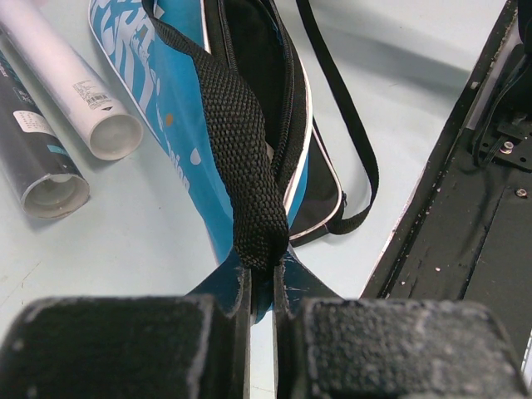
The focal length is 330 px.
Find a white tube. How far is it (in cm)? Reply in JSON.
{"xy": [111, 132], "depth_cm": 37.6}
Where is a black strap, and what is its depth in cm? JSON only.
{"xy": [338, 226], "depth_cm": 32.1}
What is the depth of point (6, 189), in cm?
39.7
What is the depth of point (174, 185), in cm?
38.3
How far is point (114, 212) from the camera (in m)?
0.373
